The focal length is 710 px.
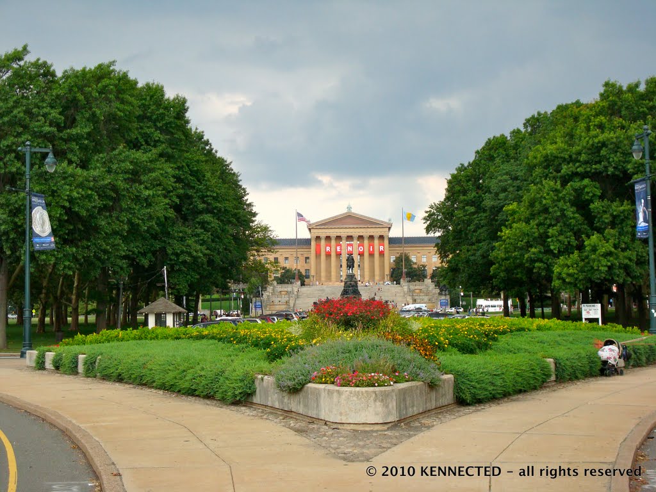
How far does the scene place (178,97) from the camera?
48344 millimetres

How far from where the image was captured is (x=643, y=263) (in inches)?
1457

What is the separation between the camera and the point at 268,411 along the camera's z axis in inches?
501

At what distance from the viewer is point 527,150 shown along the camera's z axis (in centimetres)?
4891

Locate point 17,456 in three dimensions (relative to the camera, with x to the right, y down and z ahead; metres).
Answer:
(-4.17, 2.83, 9.57)

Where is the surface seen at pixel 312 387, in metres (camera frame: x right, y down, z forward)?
(-0.25, 2.29, 11.51)

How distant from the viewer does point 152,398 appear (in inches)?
583

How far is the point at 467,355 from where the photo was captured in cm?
1597

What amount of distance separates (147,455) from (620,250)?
106ft

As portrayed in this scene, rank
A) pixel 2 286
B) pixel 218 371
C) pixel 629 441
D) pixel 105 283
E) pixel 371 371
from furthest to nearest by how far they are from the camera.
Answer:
pixel 105 283, pixel 2 286, pixel 218 371, pixel 371 371, pixel 629 441

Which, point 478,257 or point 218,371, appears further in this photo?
point 478,257

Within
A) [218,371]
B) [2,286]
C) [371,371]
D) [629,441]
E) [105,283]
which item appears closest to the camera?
[629,441]

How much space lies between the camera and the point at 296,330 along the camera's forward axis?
17.3 metres

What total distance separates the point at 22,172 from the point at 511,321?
23.5m

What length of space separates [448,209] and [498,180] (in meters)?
8.42

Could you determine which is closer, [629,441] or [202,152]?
[629,441]

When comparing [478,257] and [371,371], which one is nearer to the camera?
[371,371]

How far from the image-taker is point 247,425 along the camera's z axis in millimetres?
11211

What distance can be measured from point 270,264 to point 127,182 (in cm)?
3808

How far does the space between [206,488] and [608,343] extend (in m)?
14.8

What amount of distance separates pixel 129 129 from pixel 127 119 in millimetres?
880

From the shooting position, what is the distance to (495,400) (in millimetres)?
13695

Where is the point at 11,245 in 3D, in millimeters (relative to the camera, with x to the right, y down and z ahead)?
(-14722, -45, 33094)
